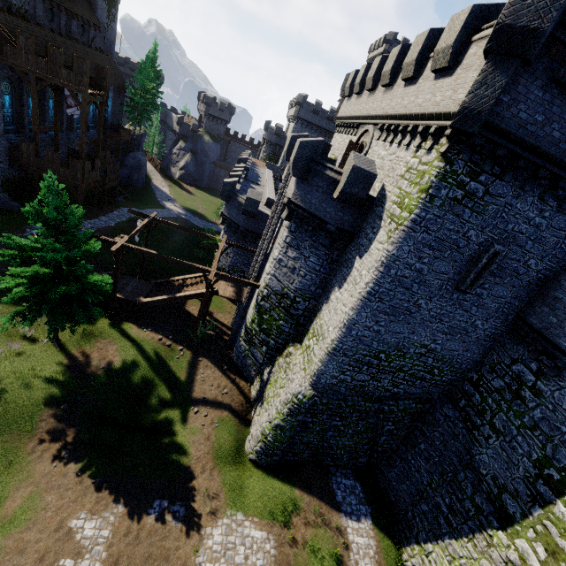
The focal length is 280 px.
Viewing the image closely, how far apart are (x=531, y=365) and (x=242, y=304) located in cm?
1772

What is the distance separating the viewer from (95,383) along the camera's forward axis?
56.4ft

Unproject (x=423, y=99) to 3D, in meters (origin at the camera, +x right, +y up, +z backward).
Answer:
(6.08, 7.96, -12.28)

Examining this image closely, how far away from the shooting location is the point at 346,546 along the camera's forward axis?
14.5 metres

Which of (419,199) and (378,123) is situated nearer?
(419,199)

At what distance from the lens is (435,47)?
12625 millimetres

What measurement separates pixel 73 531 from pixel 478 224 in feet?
70.1

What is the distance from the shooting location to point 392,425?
666 inches

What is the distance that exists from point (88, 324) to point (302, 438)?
55.0 feet

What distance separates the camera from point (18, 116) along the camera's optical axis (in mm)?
26625

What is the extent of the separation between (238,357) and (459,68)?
20967mm

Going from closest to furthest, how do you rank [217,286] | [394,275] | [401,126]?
1. [394,275]
2. [401,126]
3. [217,286]

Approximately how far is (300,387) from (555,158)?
47.9 ft

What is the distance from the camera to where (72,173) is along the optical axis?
88.0 feet

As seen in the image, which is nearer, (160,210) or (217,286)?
(217,286)

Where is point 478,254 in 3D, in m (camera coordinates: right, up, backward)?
(8.44, 1.24, -12.19)

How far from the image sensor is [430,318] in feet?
45.5

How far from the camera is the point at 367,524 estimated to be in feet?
51.5

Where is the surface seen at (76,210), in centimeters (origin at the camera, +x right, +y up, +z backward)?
(-1052, 367, -1441)

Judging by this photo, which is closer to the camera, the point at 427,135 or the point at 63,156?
the point at 427,135

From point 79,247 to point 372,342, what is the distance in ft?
53.2

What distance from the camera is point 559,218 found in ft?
38.0

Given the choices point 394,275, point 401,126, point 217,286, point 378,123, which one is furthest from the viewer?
point 217,286
